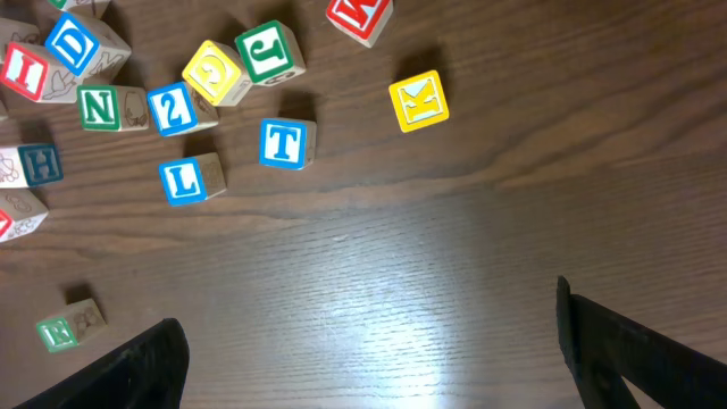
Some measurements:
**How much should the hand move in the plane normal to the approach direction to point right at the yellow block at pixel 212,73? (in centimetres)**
left 9.5 / up 4.9

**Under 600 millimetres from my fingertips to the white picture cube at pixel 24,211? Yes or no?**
yes

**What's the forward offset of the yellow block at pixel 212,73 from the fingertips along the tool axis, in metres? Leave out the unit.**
0.175

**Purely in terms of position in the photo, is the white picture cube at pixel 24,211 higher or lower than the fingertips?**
higher

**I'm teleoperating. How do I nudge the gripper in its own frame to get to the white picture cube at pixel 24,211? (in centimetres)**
left 26.9 / down 5.6 / forward 18.8

